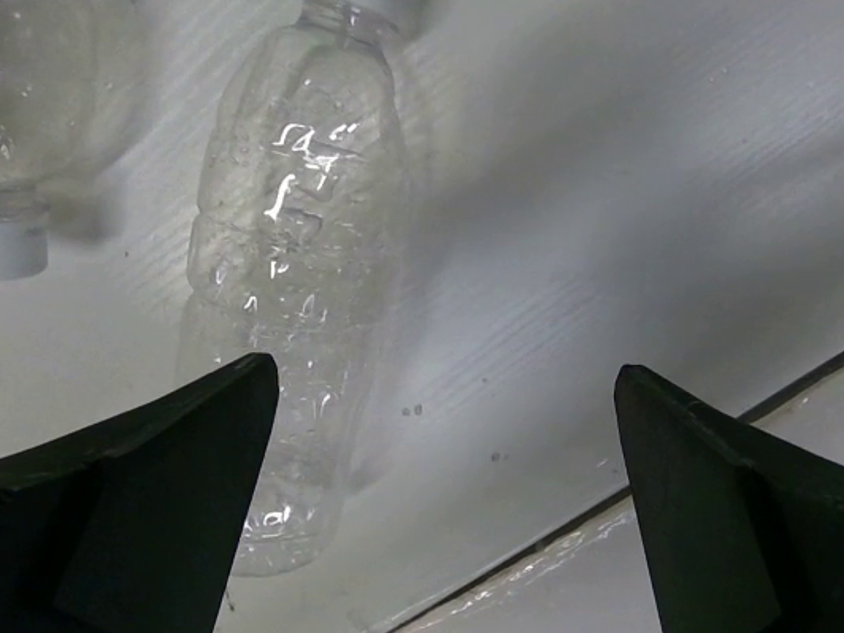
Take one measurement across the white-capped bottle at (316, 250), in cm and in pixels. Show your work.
True size ≈ 7.8 cm
Endpoints: (194, 230), (399, 264)
Size in the image = √((399 − 194)² + (264 − 230)²) = 208 px
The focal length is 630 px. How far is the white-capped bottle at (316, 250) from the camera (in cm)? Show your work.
Depth = focal length × true size / size in the image = 630 × 7.8 / 208 = 23.6 cm
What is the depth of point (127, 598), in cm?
8.8
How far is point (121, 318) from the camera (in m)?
0.244
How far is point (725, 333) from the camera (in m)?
0.243
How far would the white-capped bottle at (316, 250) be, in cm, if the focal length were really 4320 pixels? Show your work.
Depth = focal length × true size / size in the image = 4320 × 7.8 / 208 = 162.0 cm
